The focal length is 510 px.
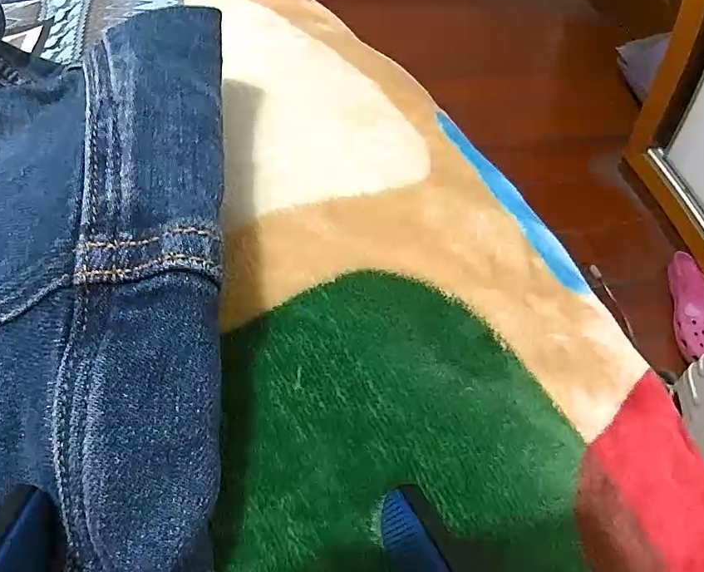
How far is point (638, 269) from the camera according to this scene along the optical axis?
86.7cm

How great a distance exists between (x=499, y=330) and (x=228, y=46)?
163mm

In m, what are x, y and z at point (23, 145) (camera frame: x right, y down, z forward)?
(-0.106, -0.052, 0.143)

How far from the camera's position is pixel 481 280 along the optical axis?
16.0cm

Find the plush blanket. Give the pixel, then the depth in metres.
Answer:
(398, 413), 0.118 metres

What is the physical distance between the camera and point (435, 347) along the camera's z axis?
132mm

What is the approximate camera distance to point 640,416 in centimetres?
15.8

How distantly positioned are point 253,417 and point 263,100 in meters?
0.124

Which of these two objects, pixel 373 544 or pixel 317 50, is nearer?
pixel 373 544

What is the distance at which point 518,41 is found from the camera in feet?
4.295

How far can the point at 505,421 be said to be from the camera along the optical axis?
0.404 ft

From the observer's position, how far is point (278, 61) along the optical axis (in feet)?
0.674

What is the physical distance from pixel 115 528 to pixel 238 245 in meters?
0.081

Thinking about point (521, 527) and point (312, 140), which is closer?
point (521, 527)

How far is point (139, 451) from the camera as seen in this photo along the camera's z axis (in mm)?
91

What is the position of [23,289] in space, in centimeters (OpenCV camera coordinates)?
(-7.7, -0.1, 10.4)

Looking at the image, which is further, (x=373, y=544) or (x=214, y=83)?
(x=214, y=83)

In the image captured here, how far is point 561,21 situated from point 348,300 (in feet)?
5.706
